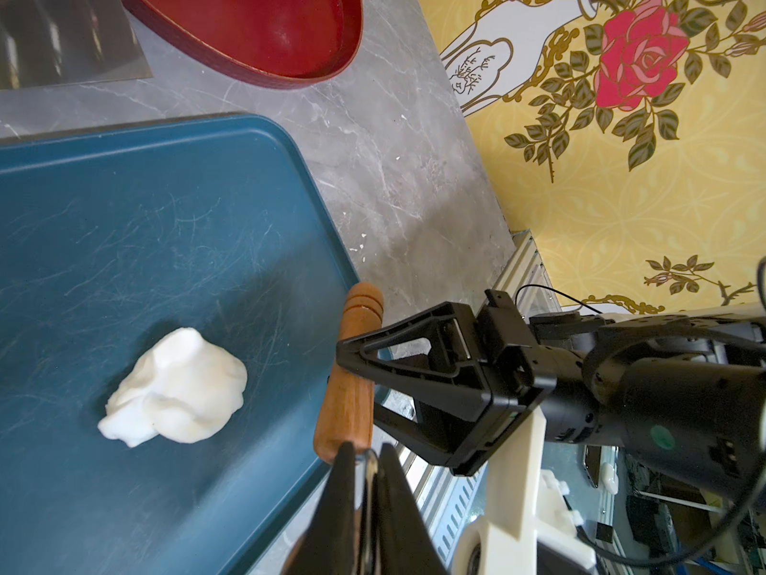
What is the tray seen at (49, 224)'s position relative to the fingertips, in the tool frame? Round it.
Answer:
left by 18 cm, up by 3 cm, forward by 11 cm
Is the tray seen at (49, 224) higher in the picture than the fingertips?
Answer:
yes
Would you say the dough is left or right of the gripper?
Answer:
left
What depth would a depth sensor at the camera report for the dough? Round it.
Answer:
19 cm
